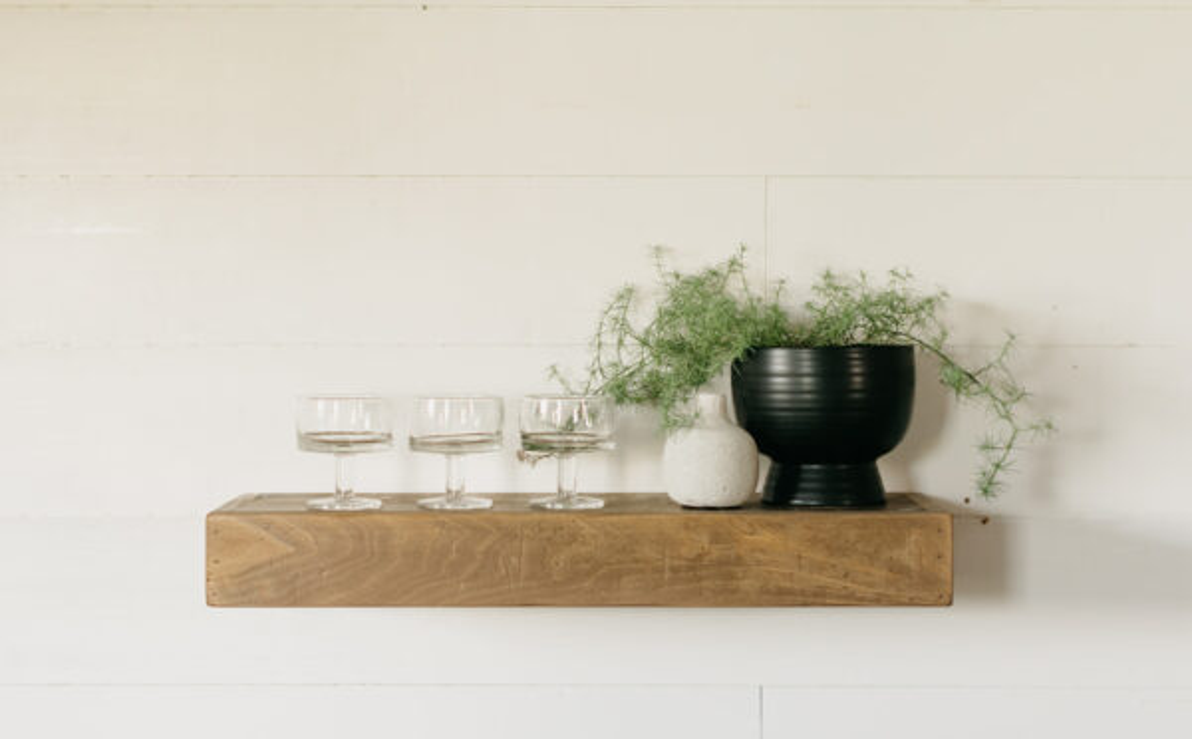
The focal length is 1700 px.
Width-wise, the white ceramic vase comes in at 0.09 meters.
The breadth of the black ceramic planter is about 0.16 meters.
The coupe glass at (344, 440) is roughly 0.09 meters across.
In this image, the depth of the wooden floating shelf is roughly 1.53 meters.
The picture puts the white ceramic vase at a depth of 1.55 meters.
